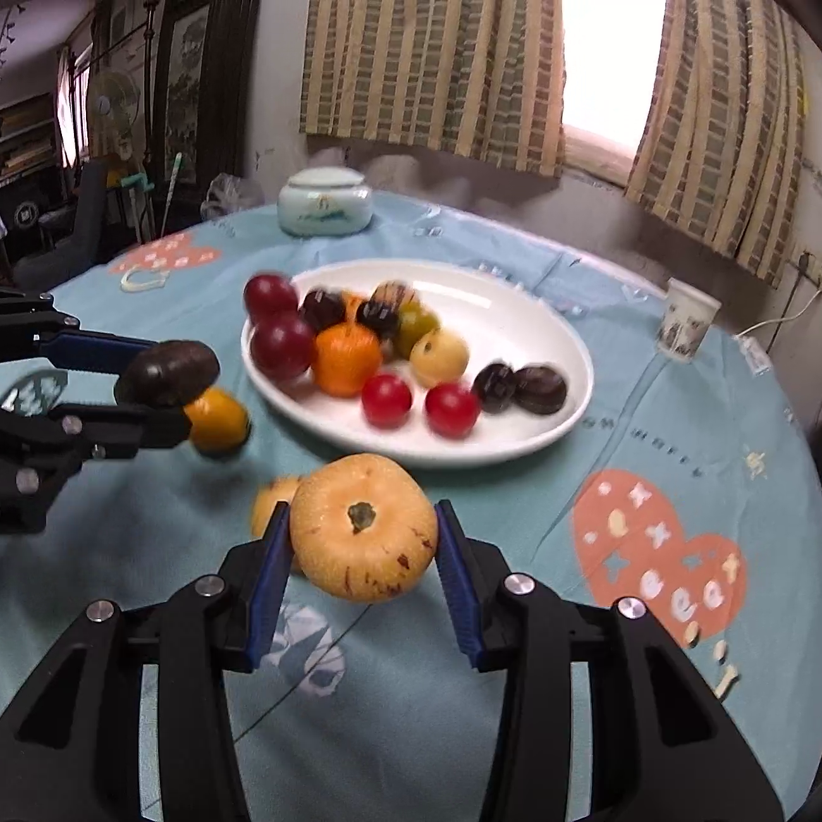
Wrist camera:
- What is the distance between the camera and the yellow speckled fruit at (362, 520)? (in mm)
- 103mm
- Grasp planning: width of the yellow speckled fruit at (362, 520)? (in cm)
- 4.1cm
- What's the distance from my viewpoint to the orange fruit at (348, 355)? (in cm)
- 23.2cm
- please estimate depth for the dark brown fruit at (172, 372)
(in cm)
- 12.4cm
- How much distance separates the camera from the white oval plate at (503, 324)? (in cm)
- 32.3cm
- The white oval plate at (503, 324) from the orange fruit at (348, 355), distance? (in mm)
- 166mm
